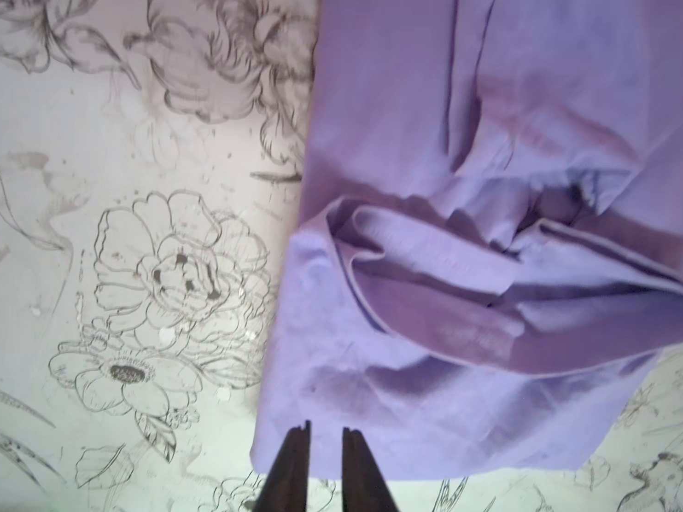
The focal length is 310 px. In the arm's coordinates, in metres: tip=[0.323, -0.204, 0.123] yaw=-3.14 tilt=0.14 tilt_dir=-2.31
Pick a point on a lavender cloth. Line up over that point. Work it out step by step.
Lavender cloth: pixel (535, 142)
Where the gripper would land: (312, 311)
Error right in the picture ~ 0.110 m
Error up in the picture ~ 0.082 m
Picture right, in the arm's axes = (cos(yaw), sin(yaw)) = (cos(-3.14), sin(-3.14)) = (-1.000, -0.002)
Picture up, in the arm's axes = (-sin(yaw), cos(yaw)) = (0.002, -1.000)
Move = error right * picture right + error up * picture up = 0.110 * (-1.000, -0.002) + 0.082 * (0.002, -1.000) = (-0.110, -0.082) m
Target = tip + move = (0.323, -0.204) + (-0.110, -0.082) = (0.213, -0.286) m
Distance to move = sqrt((-0.110)**2 + (-0.082)**2) = 0.137 m
Lined up to begin with (within 0.02 m)? 0.137 >= 0.02, so no
